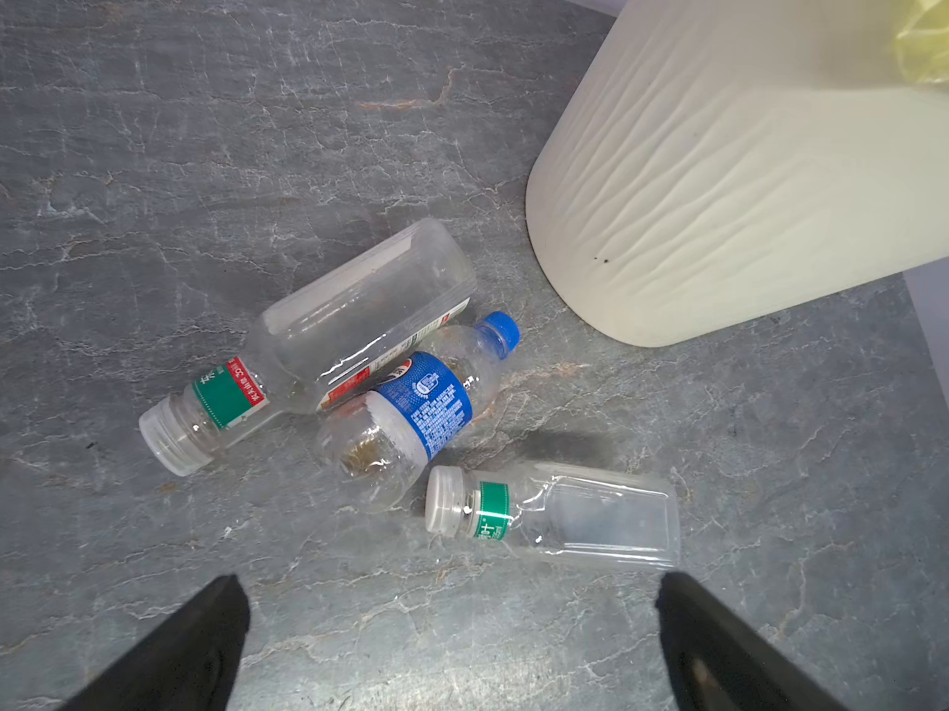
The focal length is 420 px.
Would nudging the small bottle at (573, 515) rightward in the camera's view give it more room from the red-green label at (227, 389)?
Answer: Yes
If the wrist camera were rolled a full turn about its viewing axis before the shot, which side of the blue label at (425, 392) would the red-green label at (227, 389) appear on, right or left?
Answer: Left
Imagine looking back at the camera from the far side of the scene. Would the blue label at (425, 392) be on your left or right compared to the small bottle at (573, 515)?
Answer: Right
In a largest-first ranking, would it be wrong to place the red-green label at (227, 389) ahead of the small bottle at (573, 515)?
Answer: Yes
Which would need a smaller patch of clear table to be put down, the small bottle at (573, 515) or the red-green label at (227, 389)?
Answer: The red-green label
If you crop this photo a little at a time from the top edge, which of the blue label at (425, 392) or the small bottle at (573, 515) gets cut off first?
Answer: The blue label
